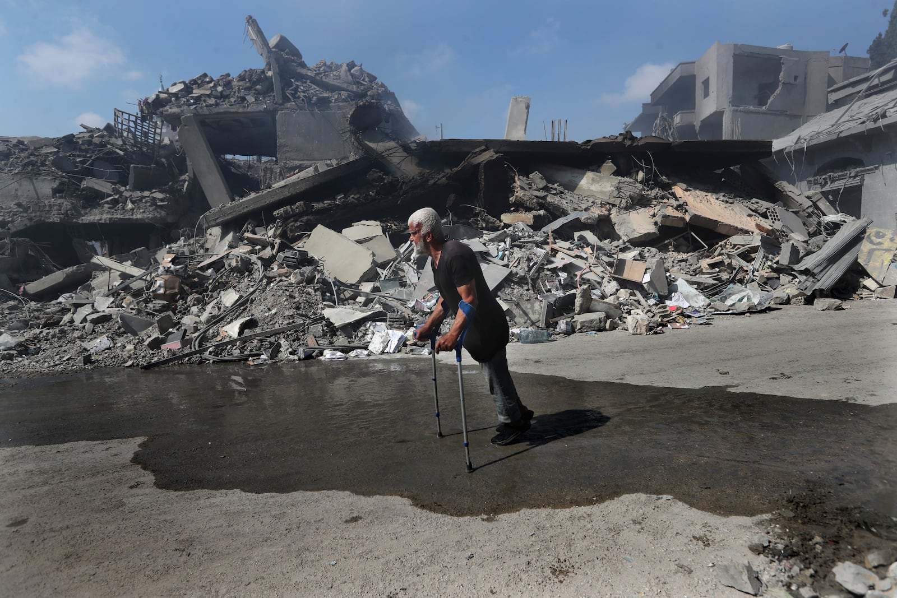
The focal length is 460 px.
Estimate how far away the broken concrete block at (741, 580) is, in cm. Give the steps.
Opposite edges: (716, 566), (761, 582)
Real span ≈ 18.5 cm
Span in the image = √((761 − 716)² + (582 − 566)²) = 48 px
Depth = focal length × real span / span in the image = 460 × 18.5 / 48 = 177.3 cm
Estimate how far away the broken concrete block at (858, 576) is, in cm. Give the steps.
Opposite edges: (833, 567), (873, 587)
Real span ≈ 16.4 cm
Span in the image = √((873 − 833)² + (587 − 567)²) = 45 px
Depth = focal length × real span / span in the image = 460 × 16.4 / 45 = 167.6 cm
